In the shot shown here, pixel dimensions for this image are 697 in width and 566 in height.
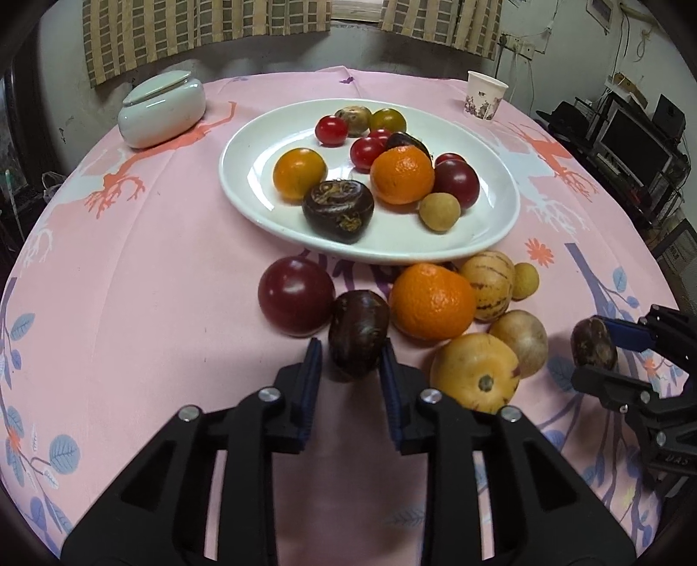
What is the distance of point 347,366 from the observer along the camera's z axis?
0.361 feet

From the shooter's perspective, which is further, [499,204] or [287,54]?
[287,54]

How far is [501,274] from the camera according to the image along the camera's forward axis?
0.428ft

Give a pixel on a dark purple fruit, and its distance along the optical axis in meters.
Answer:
(358,333), 0.109 meters

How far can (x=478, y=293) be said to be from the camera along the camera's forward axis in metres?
0.133

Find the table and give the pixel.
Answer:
[131, 270]

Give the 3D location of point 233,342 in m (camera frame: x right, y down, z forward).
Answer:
(-0.063, 0.036, 0.134)

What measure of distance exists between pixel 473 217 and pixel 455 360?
132mm

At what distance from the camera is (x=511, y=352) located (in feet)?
0.354

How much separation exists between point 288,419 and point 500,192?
0.231 meters

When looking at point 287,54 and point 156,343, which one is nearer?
point 156,343

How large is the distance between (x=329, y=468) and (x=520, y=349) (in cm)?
11.3

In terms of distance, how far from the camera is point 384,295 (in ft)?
0.515

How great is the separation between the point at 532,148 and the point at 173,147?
514 millimetres

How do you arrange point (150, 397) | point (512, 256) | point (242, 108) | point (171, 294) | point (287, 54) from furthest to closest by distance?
point (287, 54) → point (242, 108) → point (512, 256) → point (171, 294) → point (150, 397)

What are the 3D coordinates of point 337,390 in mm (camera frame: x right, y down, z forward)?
(-5, 57, 125)

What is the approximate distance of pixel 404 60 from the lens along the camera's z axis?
76.7 centimetres

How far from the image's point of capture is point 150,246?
16.2cm

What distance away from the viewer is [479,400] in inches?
3.88
